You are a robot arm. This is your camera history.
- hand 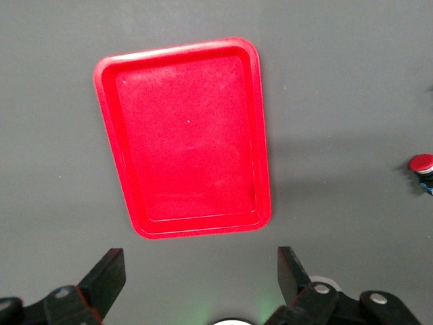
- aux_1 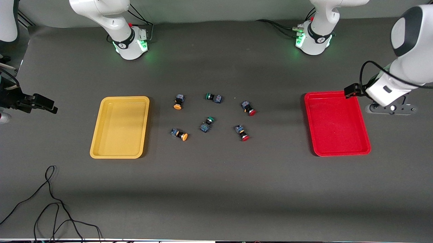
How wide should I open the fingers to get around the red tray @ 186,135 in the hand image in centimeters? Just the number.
26.7
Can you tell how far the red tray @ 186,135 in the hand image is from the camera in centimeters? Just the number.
46.7
